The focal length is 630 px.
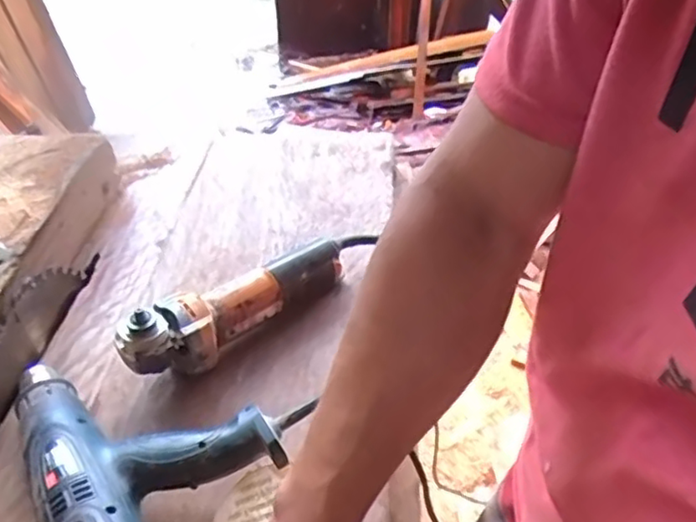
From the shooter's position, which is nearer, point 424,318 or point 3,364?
point 424,318

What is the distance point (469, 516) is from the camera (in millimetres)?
1372

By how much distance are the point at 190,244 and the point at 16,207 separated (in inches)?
11.88

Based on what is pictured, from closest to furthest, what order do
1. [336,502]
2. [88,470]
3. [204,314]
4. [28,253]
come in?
[336,502] → [88,470] → [204,314] → [28,253]

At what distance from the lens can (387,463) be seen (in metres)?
0.385

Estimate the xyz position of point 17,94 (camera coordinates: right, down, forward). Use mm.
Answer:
(-971, -490, 1807)

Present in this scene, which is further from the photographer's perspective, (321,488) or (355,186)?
(355,186)

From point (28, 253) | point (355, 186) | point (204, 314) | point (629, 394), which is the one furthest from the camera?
point (355, 186)

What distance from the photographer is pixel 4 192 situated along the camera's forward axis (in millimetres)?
936

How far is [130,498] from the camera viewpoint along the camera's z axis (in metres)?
0.477

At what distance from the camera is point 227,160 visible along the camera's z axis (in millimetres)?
996

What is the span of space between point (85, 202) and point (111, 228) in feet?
0.162

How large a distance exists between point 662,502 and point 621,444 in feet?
0.109

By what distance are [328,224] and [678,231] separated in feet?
1.981

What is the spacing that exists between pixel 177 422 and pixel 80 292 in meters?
0.247

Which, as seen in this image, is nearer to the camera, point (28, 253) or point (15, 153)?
point (28, 253)

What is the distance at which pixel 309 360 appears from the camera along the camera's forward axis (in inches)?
26.02

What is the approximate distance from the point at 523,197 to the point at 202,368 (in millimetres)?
391

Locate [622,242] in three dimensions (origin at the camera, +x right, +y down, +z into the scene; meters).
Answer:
(0.129, -0.009, 0.300)

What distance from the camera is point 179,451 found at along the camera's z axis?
0.500 metres

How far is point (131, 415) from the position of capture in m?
0.611

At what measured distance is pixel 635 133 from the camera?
0.890ft

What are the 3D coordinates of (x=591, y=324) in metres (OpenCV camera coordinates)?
(0.129, 0.034, 0.338)
